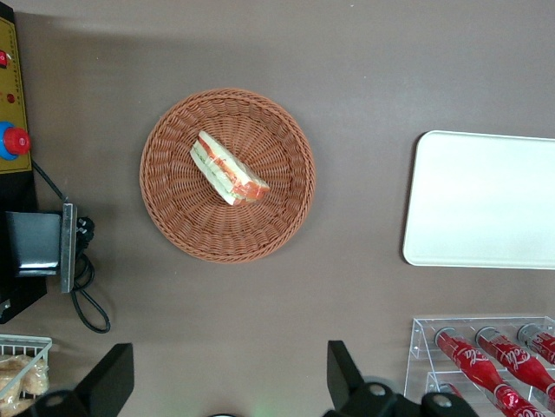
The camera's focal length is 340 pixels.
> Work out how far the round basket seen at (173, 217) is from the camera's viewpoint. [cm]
about 59.5 cm
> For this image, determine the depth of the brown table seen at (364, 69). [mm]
about 606 mm
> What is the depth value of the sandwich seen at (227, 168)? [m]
about 0.512 m
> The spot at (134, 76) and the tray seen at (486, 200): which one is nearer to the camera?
the spot at (134, 76)
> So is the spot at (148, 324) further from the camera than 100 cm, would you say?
nope
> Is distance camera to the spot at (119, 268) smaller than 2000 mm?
yep
